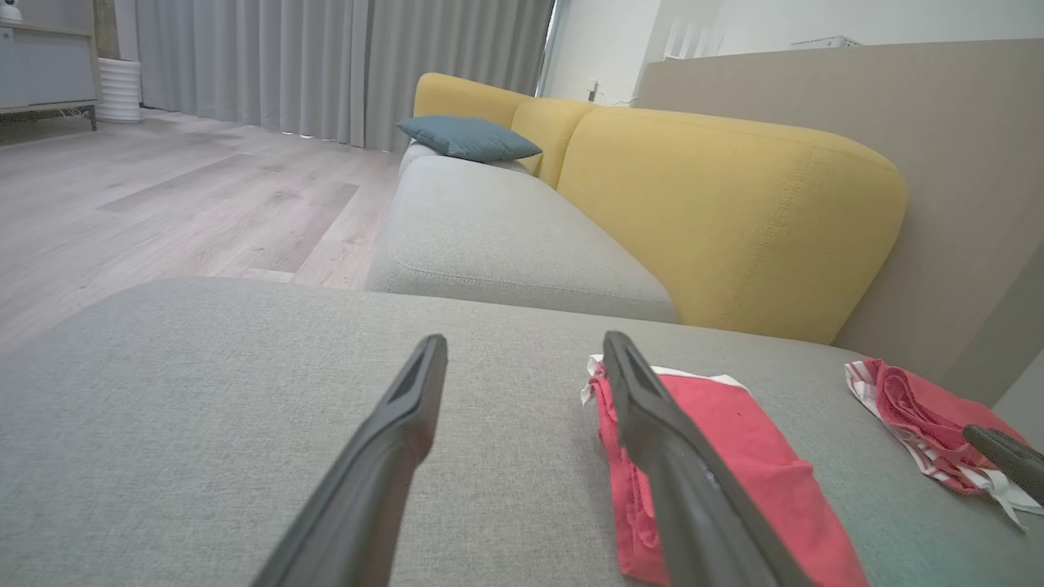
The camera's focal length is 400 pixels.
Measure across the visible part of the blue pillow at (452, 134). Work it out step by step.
True span ≈ 65.8 cm
Opposite edges: (397, 124), (541, 152)
Span in pixels = √((541 − 397)² + (152 − 124)²) = 147 px
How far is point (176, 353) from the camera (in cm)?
29.0
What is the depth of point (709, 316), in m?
0.748
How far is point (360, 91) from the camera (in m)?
3.185
